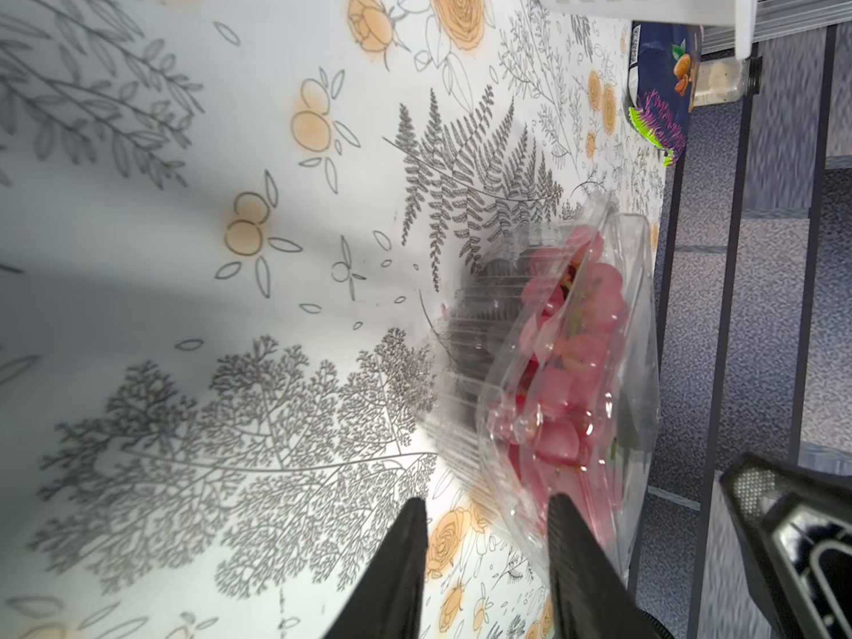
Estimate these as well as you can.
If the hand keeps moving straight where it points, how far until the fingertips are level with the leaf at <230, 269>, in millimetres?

32 millimetres

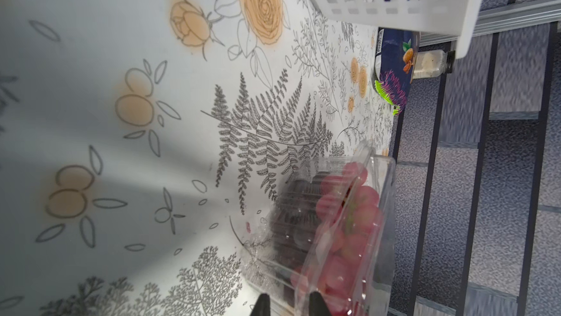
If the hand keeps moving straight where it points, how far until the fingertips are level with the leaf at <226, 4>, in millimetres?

74 millimetres

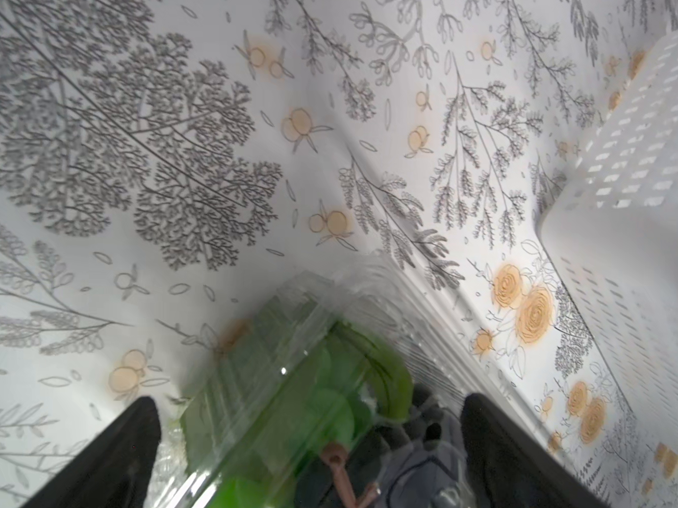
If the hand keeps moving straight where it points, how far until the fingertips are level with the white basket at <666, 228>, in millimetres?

76 millimetres

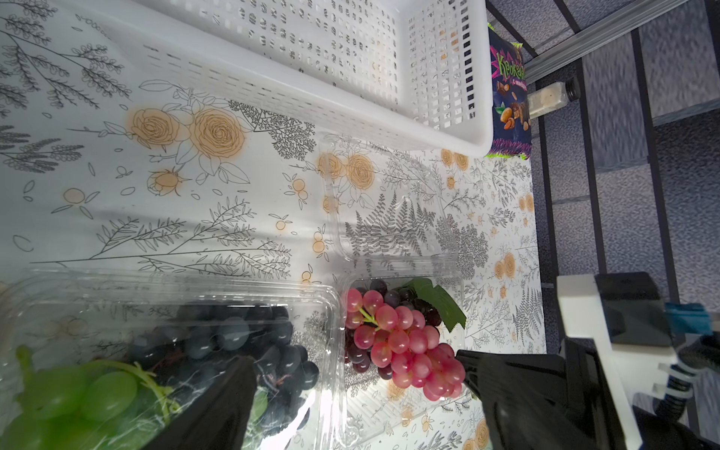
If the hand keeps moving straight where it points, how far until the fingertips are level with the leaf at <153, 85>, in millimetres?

153 millimetres

